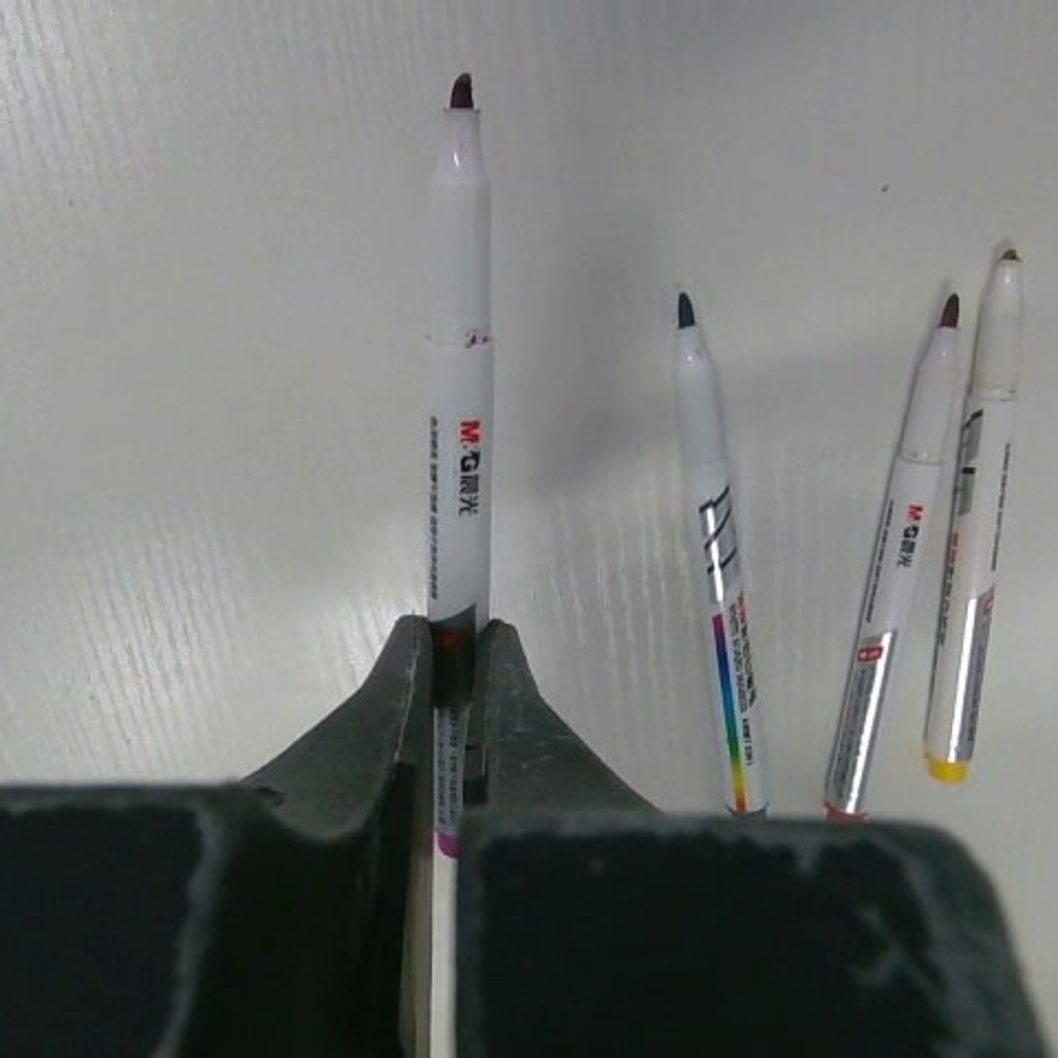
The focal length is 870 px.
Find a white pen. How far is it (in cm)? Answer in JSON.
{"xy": [986, 430], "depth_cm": 18.9}
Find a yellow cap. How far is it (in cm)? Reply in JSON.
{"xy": [942, 770], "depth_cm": 22.0}
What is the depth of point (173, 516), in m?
0.19
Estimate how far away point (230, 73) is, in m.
0.16
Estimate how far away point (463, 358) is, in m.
0.12
